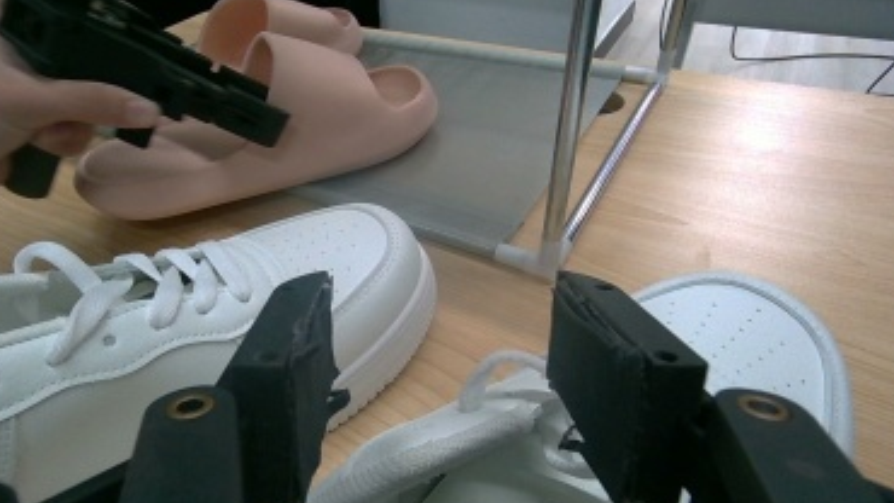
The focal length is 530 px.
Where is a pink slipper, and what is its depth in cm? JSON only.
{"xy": [233, 35], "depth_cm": 47.5}
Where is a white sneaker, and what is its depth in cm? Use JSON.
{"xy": [35, 356], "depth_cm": 15.0}
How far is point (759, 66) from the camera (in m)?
1.793
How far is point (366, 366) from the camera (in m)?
0.224
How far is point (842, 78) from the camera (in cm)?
168.4
